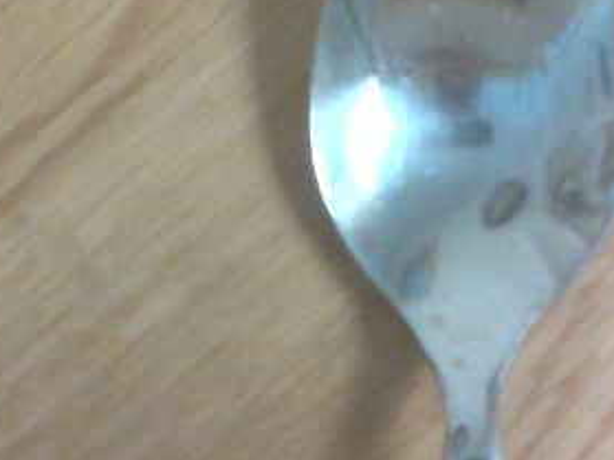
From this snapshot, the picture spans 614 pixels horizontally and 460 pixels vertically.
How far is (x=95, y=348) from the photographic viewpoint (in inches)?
5.81

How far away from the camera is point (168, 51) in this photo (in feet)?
0.493

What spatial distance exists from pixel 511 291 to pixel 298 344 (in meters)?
0.024

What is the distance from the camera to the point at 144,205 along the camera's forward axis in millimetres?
149

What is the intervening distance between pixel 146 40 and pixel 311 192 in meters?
0.025

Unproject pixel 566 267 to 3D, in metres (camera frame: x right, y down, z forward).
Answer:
(0.027, 0.004, 0.145)

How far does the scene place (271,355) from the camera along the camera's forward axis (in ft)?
0.490

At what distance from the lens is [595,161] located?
0.475 ft

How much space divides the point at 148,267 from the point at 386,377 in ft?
0.096

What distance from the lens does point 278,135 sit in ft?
0.495

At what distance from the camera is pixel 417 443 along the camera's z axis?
0.494 ft

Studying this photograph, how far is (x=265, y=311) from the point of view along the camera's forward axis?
15.0cm

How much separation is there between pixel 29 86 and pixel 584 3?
6.1 centimetres

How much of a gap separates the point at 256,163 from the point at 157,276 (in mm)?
17

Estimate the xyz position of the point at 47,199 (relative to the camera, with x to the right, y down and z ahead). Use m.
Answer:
(-0.029, -0.003, 0.148)

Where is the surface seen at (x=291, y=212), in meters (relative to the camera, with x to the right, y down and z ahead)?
(-0.002, -0.002, 0.151)

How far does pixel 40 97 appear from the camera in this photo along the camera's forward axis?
148mm
